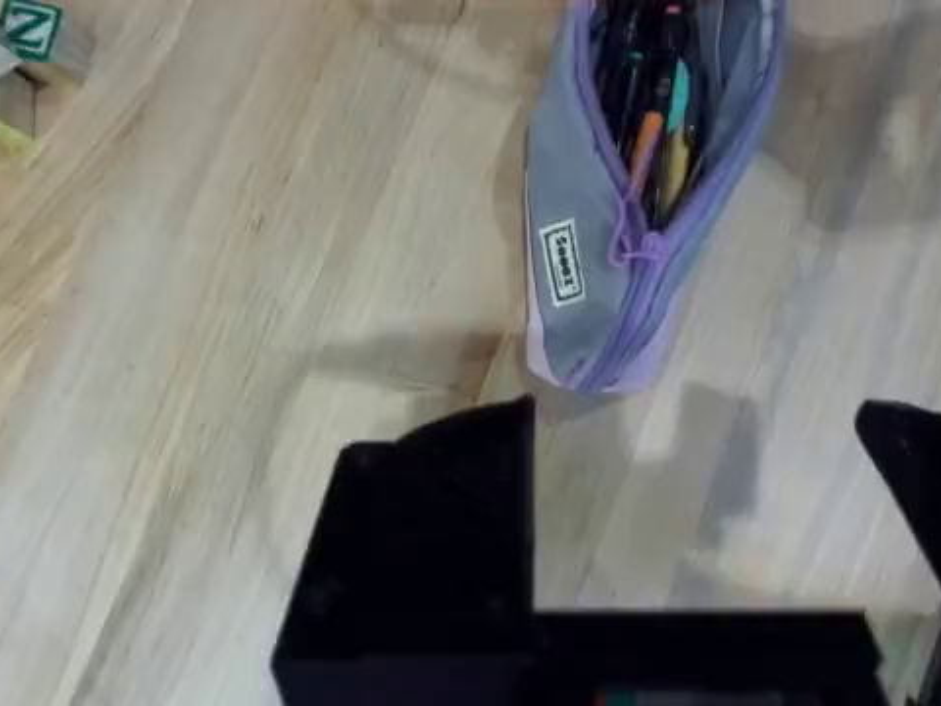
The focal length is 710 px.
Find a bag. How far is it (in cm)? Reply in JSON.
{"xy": [606, 265], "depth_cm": 32.6}
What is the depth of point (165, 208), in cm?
38.8
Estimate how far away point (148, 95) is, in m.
0.391
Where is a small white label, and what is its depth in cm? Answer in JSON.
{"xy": [567, 281], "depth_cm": 34.5}
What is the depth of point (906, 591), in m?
0.399
